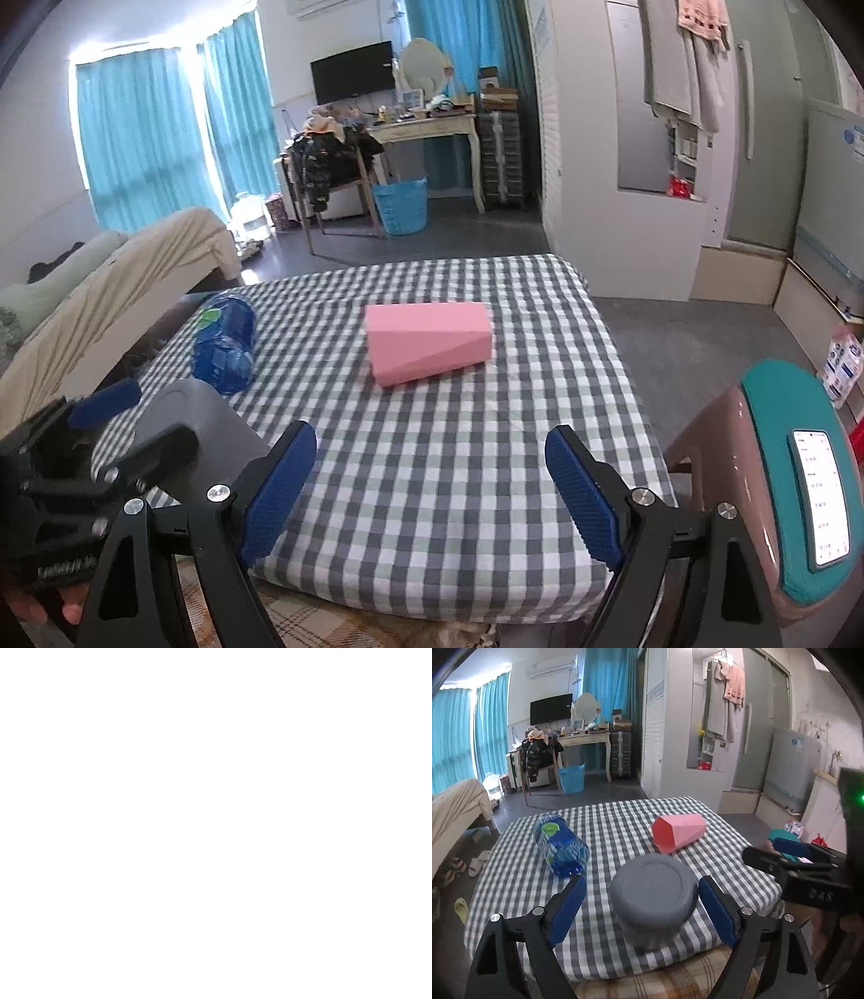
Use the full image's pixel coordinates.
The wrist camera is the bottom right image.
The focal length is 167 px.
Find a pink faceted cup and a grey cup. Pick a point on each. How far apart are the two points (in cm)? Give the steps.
Pink faceted cup: at (677, 831), depth ≈ 26.9 cm
Grey cup: at (655, 899), depth ≈ 9.9 cm
Difference across the image ≈ 6.7 cm
Depth difference = 26.9 - 9.9 = 17.0 cm
Total distance = √(difference across the image² + depth difference²) = √(6.7² + 17.0²) = 18.3 cm
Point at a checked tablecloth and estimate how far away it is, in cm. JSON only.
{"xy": [621, 826], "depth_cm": 36.5}
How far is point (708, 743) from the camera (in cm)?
110.3
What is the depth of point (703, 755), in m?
1.177
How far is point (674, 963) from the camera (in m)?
0.156
